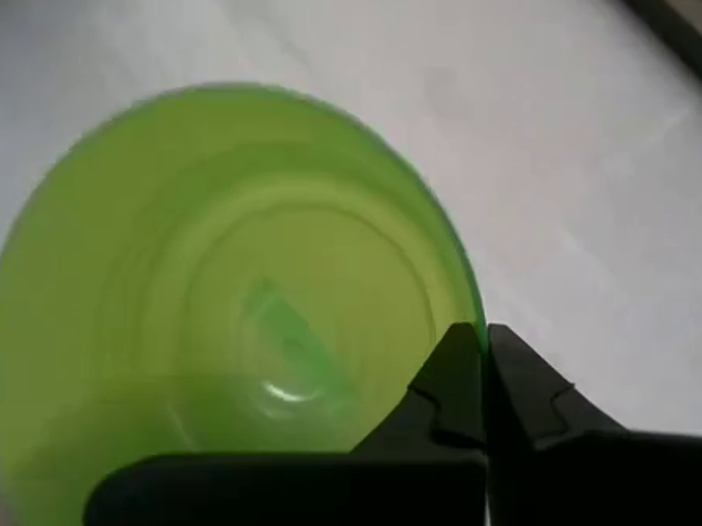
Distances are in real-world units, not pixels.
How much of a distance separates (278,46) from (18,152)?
0.591ft

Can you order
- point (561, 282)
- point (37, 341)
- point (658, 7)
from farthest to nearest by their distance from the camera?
point (658, 7)
point (561, 282)
point (37, 341)

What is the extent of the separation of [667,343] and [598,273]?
54 millimetres

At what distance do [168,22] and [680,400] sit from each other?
411 mm

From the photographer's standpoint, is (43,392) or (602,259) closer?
(43,392)

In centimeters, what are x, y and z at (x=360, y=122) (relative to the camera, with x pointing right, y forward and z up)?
(0.7, 33.2, 9.1)

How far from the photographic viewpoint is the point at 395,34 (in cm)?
35.9

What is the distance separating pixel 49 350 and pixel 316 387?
0.217ft

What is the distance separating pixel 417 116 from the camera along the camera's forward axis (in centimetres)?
33.4

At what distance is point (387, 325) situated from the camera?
14.0cm

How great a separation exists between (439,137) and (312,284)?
214 millimetres

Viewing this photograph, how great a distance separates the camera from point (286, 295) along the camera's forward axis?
14.6cm

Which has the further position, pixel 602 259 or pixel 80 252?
pixel 602 259

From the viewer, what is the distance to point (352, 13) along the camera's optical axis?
36.8 centimetres

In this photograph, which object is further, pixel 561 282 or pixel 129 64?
pixel 129 64

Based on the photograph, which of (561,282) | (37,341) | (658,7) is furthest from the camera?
(658,7)

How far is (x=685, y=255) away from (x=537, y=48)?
0.565 ft

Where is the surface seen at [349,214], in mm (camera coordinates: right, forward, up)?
(0, 139, 13)

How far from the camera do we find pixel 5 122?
36.0 centimetres

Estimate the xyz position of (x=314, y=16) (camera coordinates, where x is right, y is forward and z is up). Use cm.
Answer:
(-2.5, 37.0, 17.6)

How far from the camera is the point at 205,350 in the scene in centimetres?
14.8

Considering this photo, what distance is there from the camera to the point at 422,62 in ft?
1.143

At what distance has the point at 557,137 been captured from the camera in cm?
31.9
